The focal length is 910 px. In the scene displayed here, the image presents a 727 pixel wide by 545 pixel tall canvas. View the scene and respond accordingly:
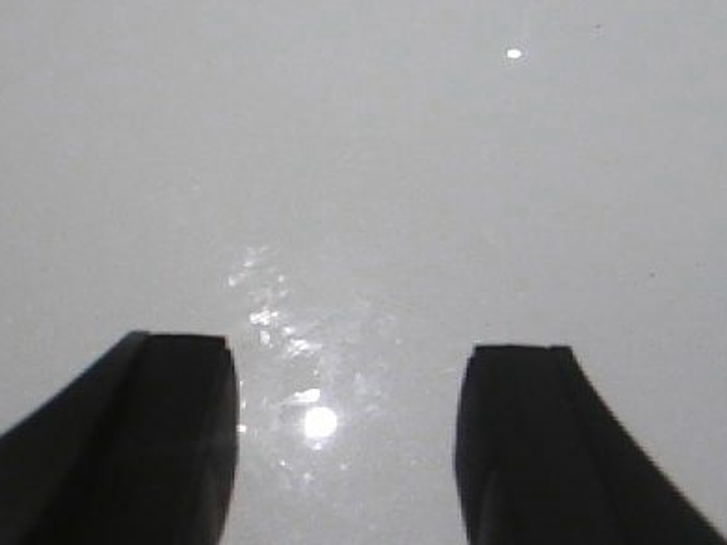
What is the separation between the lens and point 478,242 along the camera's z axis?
18.05 inches

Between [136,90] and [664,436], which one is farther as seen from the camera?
[136,90]

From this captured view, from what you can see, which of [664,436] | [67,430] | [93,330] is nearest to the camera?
[67,430]

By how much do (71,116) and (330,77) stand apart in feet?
0.499

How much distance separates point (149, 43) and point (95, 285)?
0.192 m

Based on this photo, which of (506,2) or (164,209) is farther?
(506,2)

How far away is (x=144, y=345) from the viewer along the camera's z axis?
0.114 m

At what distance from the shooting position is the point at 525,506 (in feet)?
0.284

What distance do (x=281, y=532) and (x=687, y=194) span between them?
0.272m

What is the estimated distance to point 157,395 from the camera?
103 millimetres

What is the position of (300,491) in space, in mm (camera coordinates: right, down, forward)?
(-25, 87, 374)

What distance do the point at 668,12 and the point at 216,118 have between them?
0.989ft

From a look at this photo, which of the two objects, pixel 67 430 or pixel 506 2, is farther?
pixel 506 2

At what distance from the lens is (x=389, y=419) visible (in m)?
0.395

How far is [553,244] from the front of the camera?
45.8cm

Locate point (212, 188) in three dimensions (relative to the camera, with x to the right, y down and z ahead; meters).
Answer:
(-0.080, -0.044, 0.482)

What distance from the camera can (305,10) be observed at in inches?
23.01

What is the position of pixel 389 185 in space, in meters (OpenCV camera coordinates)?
(0.014, -0.047, 0.484)

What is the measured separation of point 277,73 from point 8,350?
0.228m

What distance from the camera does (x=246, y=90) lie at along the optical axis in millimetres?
533

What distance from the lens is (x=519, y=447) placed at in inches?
3.74

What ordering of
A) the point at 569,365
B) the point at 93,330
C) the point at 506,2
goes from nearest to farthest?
1. the point at 569,365
2. the point at 93,330
3. the point at 506,2

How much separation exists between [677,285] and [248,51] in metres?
0.288
